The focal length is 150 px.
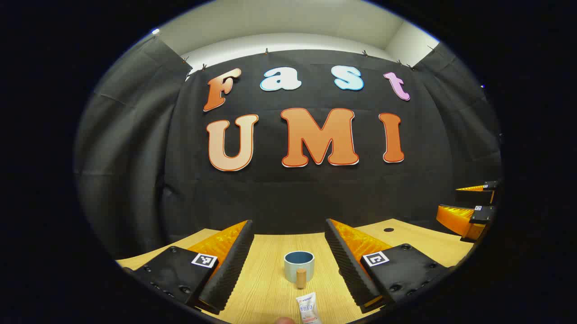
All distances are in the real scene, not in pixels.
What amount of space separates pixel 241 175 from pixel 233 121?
0.317m

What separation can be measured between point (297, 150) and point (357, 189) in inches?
14.72

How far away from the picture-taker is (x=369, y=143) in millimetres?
641

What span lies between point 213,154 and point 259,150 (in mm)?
249

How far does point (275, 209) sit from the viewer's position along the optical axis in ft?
2.139

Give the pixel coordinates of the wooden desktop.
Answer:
[266,288]

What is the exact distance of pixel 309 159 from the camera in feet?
2.154

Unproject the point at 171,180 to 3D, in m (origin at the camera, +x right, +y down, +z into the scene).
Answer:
(-0.699, 0.110, 0.653)

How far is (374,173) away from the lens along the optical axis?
63.6cm

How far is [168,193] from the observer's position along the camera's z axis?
652 millimetres

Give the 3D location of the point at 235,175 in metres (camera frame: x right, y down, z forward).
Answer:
(-0.253, 0.061, 0.662)

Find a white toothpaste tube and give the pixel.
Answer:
(308, 308)

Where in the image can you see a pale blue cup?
[299,266]

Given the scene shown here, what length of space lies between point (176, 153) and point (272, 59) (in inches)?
35.12

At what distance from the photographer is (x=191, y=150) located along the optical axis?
26.40 inches

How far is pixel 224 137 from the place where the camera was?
2.197 feet

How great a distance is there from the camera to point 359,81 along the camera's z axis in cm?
66.2
